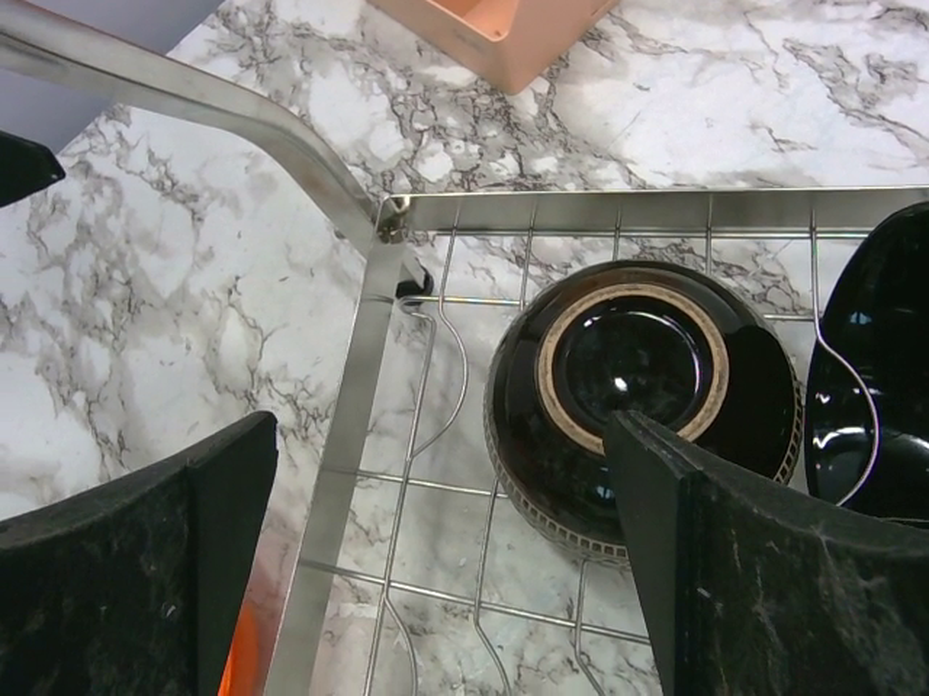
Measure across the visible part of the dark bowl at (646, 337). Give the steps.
Actual size ≈ 9.8 cm
Edge pixels: (495, 466), (773, 333)
Apparent size = √((773 − 495)² + (466 − 333)²) = 308 px
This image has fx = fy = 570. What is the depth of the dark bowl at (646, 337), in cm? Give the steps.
Distance = focal length × actual size ÷ apparent size = 570 × 9.8 ÷ 308 = 18.1 cm
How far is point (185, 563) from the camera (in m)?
0.10
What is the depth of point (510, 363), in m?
0.19
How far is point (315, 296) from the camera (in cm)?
34.3
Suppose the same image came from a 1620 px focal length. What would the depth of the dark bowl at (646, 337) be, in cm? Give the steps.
Distance = focal length × actual size ÷ apparent size = 1620 × 9.8 ÷ 308 = 51.5 cm
